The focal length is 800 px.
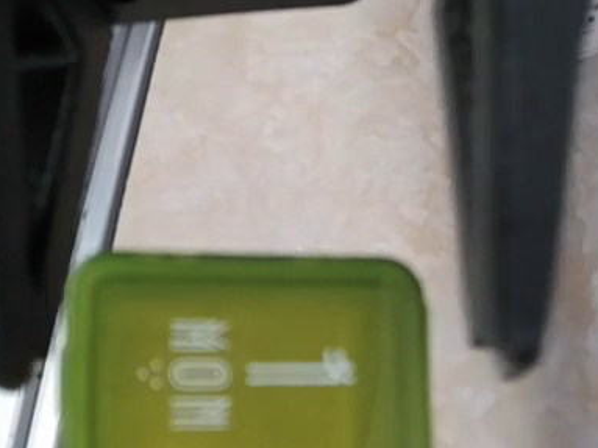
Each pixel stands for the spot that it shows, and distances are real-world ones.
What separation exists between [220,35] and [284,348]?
0.314 m

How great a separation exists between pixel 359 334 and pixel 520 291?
18 millimetres

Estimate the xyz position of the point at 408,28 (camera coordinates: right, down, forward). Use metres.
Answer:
(0.051, -0.091, 0.366)

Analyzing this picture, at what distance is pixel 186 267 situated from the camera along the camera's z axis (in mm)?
87

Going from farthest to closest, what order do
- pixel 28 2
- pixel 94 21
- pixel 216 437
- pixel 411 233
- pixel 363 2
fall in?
pixel 363 2
pixel 411 233
pixel 94 21
pixel 28 2
pixel 216 437

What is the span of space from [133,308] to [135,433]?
1.3cm

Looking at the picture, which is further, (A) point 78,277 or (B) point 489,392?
(B) point 489,392

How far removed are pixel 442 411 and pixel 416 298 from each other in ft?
0.624

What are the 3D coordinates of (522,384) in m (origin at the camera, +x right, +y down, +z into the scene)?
(0.078, 0.056, 0.271)

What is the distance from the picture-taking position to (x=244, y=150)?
340mm

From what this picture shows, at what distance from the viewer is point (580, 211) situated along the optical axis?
0.303 metres

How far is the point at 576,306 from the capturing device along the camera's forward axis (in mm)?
283

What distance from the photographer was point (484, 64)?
8.5 centimetres

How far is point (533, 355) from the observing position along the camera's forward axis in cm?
8.4

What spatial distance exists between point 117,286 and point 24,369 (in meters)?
0.021

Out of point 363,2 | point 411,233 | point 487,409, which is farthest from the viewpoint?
point 363,2

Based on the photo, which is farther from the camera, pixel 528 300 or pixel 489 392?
pixel 489 392

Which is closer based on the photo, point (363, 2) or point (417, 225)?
point (417, 225)

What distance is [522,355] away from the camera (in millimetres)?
84

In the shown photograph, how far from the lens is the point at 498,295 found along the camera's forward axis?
84 mm

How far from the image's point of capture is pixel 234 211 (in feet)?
1.065

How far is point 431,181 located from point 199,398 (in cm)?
24.7

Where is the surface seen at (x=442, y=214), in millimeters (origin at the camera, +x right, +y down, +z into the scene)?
(56, -4, 311)
